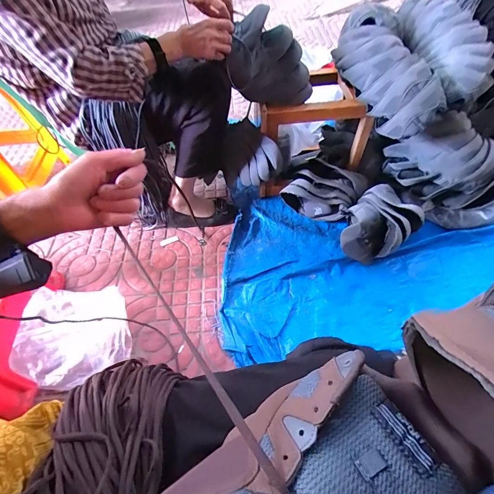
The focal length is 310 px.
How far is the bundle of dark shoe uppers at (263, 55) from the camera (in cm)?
79.1
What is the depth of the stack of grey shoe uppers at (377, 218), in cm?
87.3
